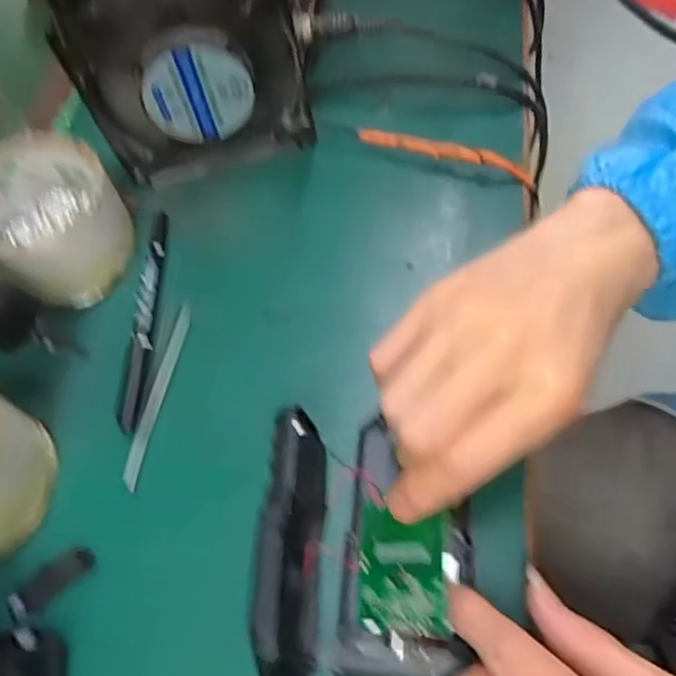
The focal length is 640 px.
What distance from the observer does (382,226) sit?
390 millimetres

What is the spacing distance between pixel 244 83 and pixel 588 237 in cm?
20.3

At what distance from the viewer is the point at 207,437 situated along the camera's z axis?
341mm

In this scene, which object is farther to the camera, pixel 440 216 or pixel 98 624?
pixel 440 216

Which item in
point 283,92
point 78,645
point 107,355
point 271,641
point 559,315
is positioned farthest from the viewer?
point 283,92

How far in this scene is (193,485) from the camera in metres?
0.326

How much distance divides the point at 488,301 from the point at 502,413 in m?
0.046

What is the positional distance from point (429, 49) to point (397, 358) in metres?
0.231

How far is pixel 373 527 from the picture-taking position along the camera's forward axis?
0.288 m

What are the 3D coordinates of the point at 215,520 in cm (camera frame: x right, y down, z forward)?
(-6.2, 9.2, 31.9)

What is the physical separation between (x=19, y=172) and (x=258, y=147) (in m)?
0.143

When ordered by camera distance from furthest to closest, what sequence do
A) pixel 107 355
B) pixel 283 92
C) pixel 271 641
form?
pixel 283 92 > pixel 107 355 > pixel 271 641

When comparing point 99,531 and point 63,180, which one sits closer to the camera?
point 99,531

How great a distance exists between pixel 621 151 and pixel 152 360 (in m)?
0.266

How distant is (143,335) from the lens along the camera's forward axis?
351mm

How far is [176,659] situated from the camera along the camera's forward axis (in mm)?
286

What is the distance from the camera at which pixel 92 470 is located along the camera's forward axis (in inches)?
12.89

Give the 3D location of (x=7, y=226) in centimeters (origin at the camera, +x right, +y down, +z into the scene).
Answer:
(-19.8, -6.7, 38.0)

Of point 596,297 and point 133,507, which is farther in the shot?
point 133,507

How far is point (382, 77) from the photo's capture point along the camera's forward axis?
406 millimetres

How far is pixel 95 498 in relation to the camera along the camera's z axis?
321 millimetres

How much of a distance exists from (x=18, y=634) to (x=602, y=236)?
0.320 metres

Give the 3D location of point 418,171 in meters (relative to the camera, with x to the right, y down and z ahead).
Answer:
(0.050, -0.103, 0.392)
